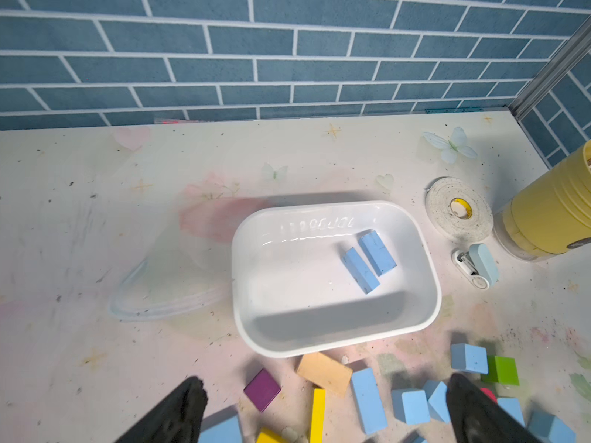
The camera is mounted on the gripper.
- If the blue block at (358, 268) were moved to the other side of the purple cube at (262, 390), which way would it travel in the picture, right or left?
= left
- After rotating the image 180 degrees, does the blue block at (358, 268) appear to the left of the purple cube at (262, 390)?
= yes
